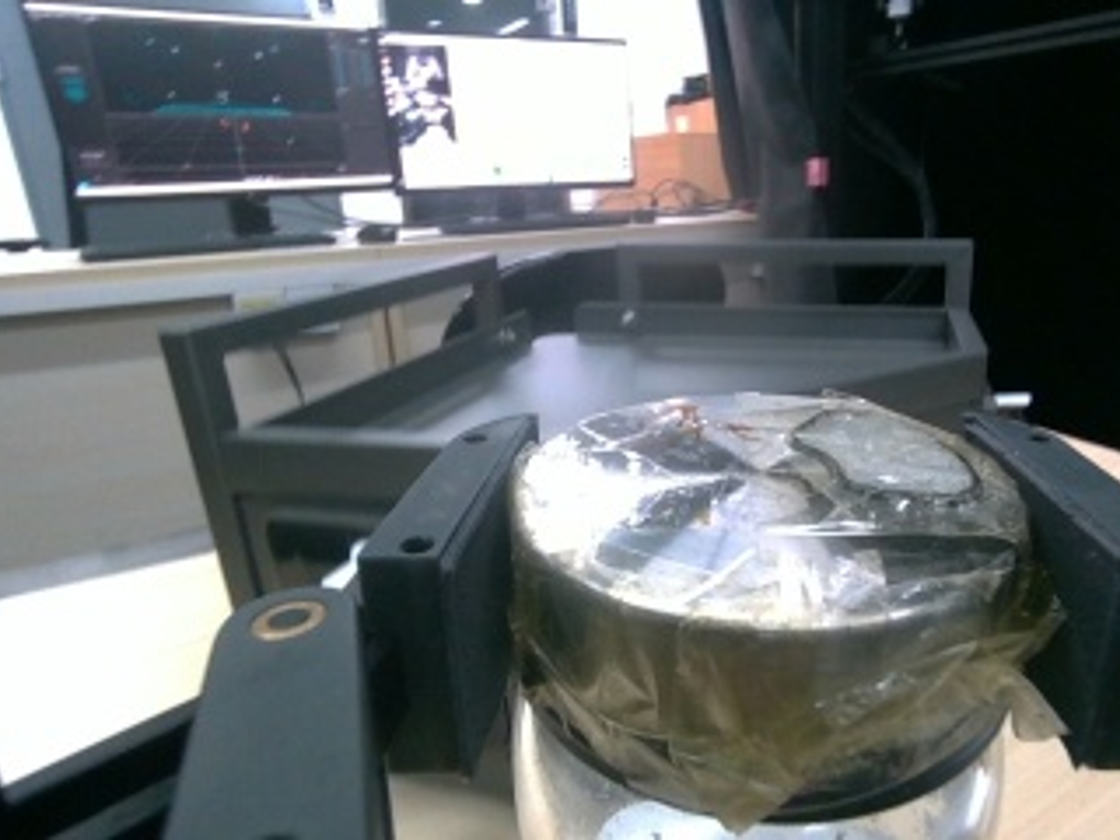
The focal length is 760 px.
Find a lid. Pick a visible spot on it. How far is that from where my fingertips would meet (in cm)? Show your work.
Where the fingertips would meet: at (740, 471), depth ≈ 11.4 cm
Lid: at (771, 579), depth ≈ 7.3 cm
Ahead = object depth − fingertip depth = 7.3 − 11.4 = -4.1 cm
Right of the fingertips ≈ 0.0 cm
Down from the fingertips ≈ 0.8 cm
Distance = √(ahead² + right² + down²) = √((-4.1)² + 0.0² + 0.8²) = 4.2 cm
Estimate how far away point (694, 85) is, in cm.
208.9
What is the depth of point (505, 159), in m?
1.855
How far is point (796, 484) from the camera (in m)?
0.087
